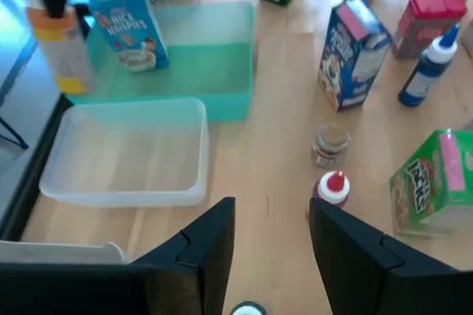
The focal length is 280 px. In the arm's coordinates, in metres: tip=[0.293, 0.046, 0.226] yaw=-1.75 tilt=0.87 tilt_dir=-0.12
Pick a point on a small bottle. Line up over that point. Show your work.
Small bottle: at (438, 53)
Going straight down, the gripper lands at: (271, 283)
Gap right in the picture ≈ 0.206 m
Gap up in the picture ≈ 0.235 m
Picture right, in the arm's axes = (cos(yaw), sin(yaw)) = (cos(-1.75), sin(-1.75)) = (-0.178, -0.984)
Picture up, in the arm's axes = (-sin(yaw), cos(yaw)) = (0.984, -0.178)
Move = gap right × picture right + gap up × picture up = 0.206 × (-0.178, -0.984) + 0.235 × (0.984, -0.178) = (0.195, -0.245) m
New position = tip + move = (0.293, 0.046) + (0.195, -0.245) = (0.488, -0.199) m
Distance to move = √(0.195² + (-0.245)²) = 0.313 m
Already lined up (within 0.02 m)? 0.313 ≥ 0.02, so no
